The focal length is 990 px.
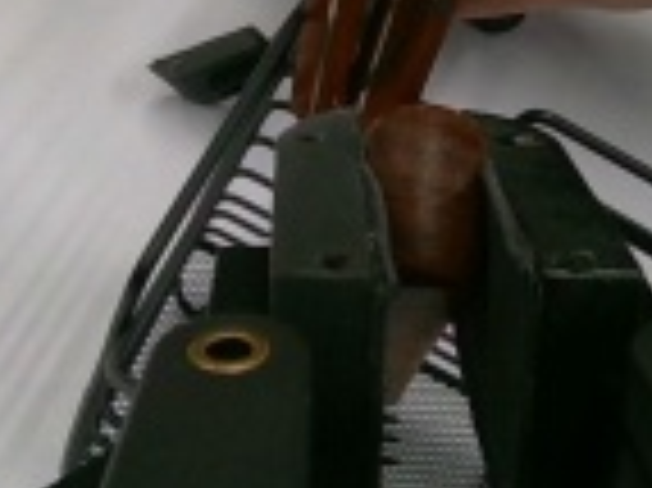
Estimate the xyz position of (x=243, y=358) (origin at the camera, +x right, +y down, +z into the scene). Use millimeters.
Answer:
(-6, 8, 75)

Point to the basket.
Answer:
(645,193)

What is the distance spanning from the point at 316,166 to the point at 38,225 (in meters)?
0.23

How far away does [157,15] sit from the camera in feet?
1.14

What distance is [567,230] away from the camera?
0.08 meters

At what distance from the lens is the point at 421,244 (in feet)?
0.31

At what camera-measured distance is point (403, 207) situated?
0.10 metres

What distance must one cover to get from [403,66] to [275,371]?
0.12m

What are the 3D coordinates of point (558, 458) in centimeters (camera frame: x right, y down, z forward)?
(1.9, 1.7, 8.3)

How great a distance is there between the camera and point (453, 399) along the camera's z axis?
32.4 cm

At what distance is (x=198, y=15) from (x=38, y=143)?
0.08 m

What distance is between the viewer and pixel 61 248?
0.30 meters

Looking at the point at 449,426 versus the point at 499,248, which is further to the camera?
the point at 449,426

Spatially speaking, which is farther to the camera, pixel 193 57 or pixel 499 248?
pixel 193 57

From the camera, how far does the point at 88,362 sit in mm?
293

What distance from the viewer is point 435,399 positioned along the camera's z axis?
0.32 m

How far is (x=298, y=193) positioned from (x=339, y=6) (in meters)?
0.10
